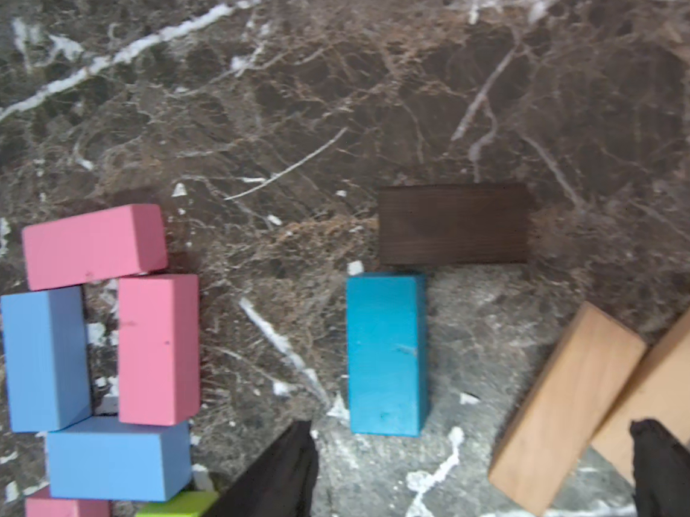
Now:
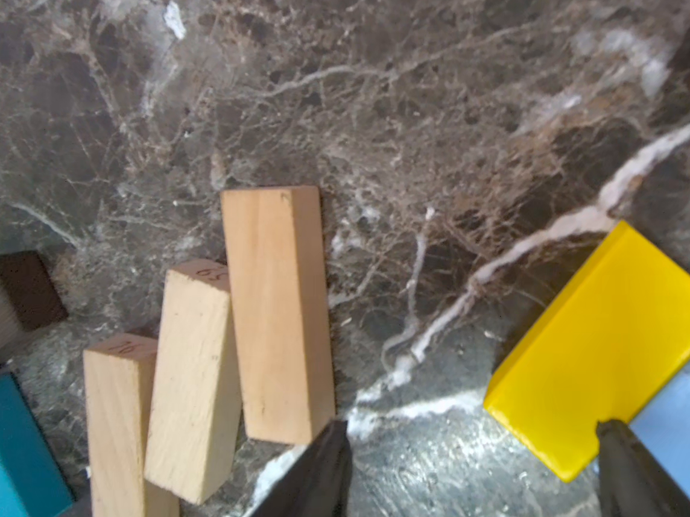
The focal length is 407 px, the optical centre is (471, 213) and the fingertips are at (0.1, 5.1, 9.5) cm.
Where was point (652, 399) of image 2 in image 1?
out of view
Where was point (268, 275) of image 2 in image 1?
out of view
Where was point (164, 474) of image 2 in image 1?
[613, 451]
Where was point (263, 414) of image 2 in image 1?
out of view
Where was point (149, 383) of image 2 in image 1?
[647, 367]
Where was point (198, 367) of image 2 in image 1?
out of view
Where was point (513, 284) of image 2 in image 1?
out of view
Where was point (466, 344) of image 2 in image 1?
out of view
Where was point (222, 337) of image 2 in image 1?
out of view
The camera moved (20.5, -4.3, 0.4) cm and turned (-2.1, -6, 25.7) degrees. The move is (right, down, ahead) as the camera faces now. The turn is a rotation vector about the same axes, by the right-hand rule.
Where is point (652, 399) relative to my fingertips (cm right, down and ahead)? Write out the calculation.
Same point in image 1: out of view, so can't triangulate
Depth: about 10.0 cm
Right of the camera: about 4.5 cm
Down from the camera: about 4.3 cm
Offset = (right, down, depth) - fingertips = (4.5, 4.3, 10.0) - (0.1, 5.1, 9.5) = (4.4, -0.8, 0.5) cm
Would closing now pinch that exact spot? maybe
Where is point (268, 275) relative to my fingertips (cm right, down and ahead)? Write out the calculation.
Same point in image 1: out of view, so can't triangulate
Depth: about 12.2 cm
Right of the camera: about -6.1 cm
Down from the camera: about 1.7 cm
Offset = (right, down, depth) - fingertips = (-6.1, 1.7, 12.2) - (0.1, 5.1, 9.5) = (-6.2, -3.4, 2.7) cm
Would closing now pinch that exact spot? no
